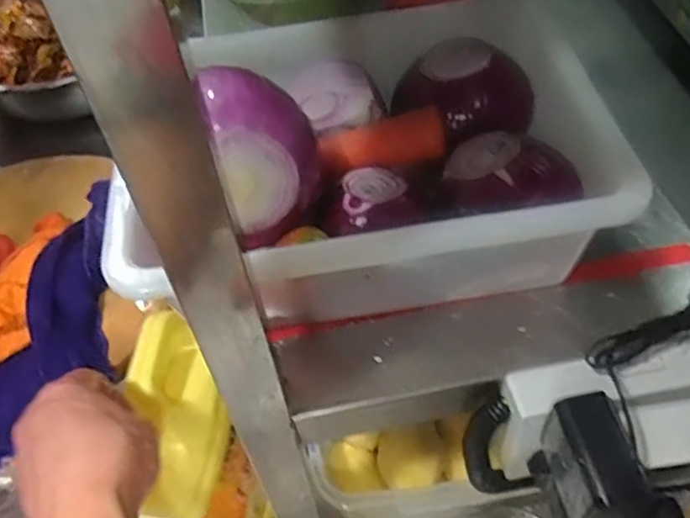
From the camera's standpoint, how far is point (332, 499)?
1.743 feet

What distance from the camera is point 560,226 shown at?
0.329 m

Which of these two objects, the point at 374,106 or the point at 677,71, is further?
the point at 677,71

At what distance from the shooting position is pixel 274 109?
1.127 ft

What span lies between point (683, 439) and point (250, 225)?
24.3cm

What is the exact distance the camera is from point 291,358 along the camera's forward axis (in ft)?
1.270

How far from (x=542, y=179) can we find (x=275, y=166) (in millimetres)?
143

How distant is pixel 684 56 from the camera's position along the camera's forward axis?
2239mm

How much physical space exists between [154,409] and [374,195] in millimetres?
228

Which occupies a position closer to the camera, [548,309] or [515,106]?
[548,309]

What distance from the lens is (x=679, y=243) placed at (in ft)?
1.375

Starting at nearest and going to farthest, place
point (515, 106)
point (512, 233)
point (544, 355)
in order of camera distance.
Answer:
point (512, 233)
point (544, 355)
point (515, 106)

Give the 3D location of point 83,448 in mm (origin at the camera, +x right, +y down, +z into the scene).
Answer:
(-134, 97, 342)

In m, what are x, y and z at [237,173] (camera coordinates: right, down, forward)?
(-0.054, -0.043, 0.336)

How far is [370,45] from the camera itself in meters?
0.452

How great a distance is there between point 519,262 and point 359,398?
0.125 m

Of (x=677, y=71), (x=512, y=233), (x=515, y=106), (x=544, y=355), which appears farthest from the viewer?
(x=677, y=71)

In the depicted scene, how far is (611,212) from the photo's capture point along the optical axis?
32.7 centimetres

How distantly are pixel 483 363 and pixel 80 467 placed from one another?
0.724 ft

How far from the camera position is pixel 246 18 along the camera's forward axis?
0.646 m

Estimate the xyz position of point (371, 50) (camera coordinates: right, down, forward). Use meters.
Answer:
(0.018, -0.142, 0.454)

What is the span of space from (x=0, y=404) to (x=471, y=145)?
0.502 metres
